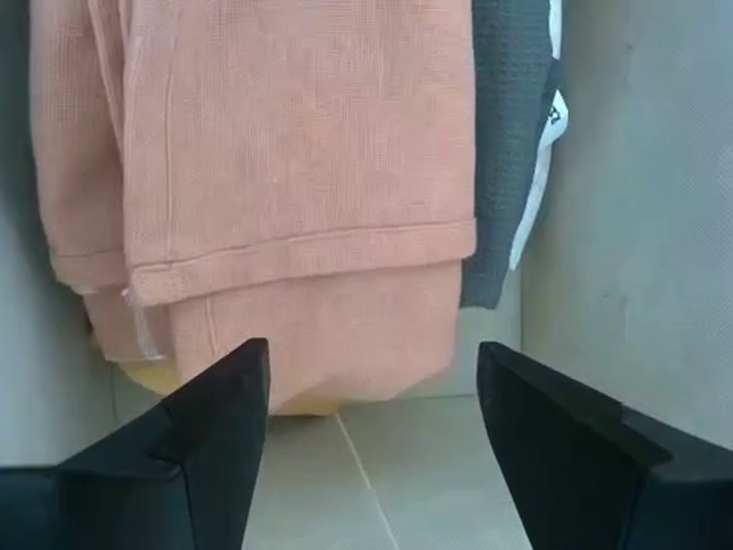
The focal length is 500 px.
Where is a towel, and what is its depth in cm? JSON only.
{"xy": [295, 168], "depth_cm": 18.9}
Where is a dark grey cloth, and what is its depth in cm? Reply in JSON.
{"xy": [509, 138], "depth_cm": 22.2}
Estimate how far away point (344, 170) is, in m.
0.190
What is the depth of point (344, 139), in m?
0.187
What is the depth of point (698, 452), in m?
0.063
